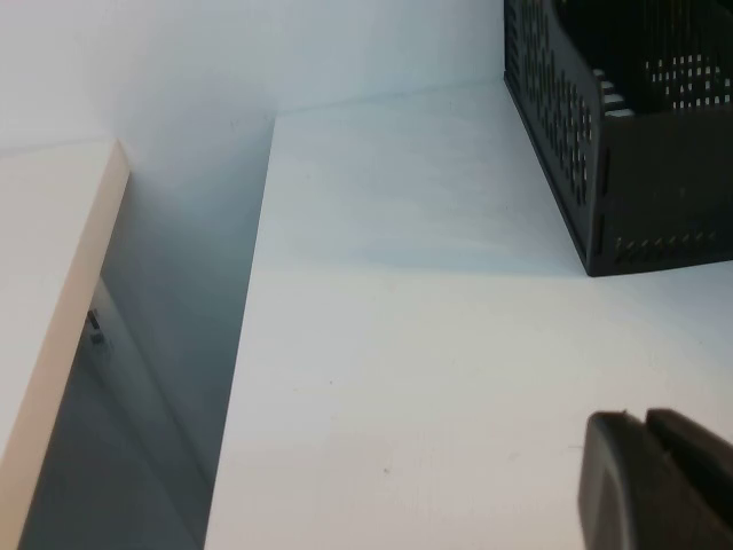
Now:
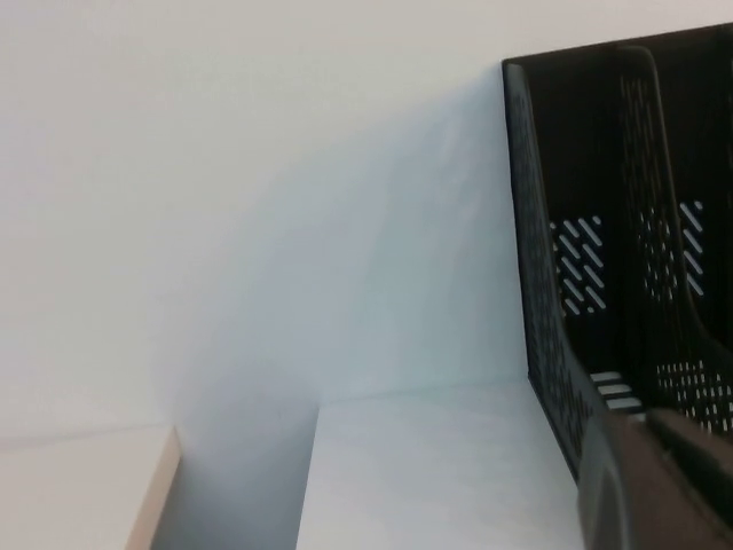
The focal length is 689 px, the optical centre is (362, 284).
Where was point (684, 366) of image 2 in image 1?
[679, 48]
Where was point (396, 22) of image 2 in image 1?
out of view
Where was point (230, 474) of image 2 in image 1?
[185, 192]
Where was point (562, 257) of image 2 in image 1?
out of view
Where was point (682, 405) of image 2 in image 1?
[670, 94]
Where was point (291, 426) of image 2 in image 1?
[246, 139]
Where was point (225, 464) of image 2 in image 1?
[178, 181]
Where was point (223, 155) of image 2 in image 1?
out of view
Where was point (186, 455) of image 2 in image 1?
[134, 170]
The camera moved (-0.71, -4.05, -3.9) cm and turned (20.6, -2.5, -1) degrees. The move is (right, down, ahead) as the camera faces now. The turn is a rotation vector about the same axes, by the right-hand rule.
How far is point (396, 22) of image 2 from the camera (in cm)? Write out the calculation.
Same point in image 1: out of view, so can't triangulate
Depth by eye ≈ 52.0 cm
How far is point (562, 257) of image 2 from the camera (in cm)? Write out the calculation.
Same point in image 1: out of view, so can't triangulate
Depth by eye ≈ 57.4 cm
